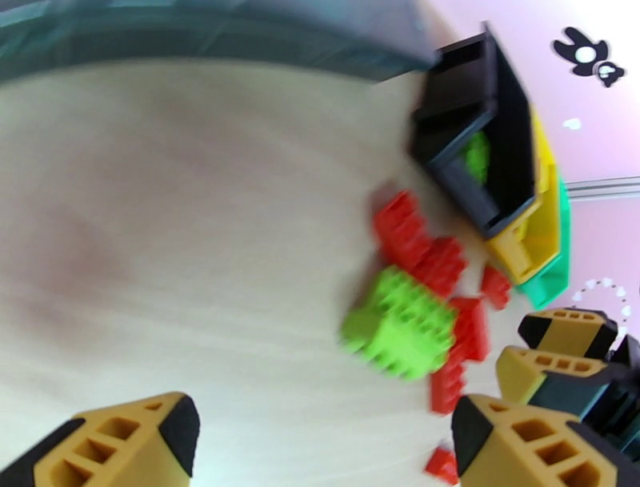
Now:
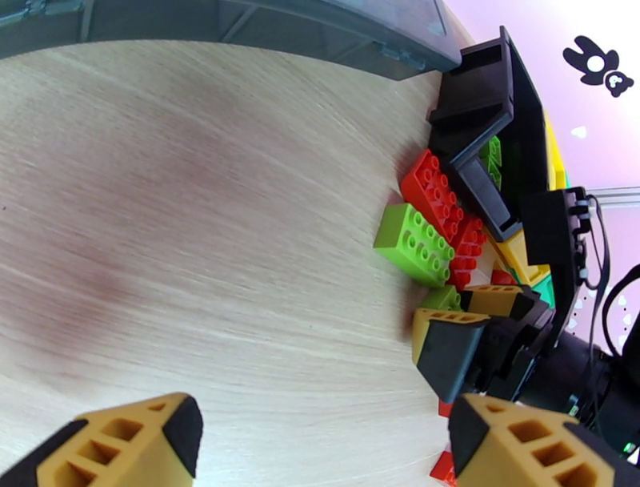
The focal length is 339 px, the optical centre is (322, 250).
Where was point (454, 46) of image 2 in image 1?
[433, 45]
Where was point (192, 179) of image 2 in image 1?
[174, 189]
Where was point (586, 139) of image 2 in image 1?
[580, 131]
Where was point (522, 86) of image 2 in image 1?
[508, 81]
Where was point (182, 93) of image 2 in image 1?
[163, 107]
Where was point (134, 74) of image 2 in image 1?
[117, 92]
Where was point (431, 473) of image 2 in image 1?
[425, 470]
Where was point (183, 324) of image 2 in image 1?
[170, 326]
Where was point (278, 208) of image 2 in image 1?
[258, 213]
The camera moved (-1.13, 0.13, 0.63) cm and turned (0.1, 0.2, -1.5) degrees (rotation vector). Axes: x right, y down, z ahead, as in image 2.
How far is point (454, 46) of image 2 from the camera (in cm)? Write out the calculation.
Same point in image 1: (433, 45)
Lens distortion: too large to triangulate
Depth ≈ 18.2 cm
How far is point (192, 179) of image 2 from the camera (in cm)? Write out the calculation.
Same point in image 1: (174, 189)
Lens distortion: too large to triangulate
Depth ≈ 13.7 cm
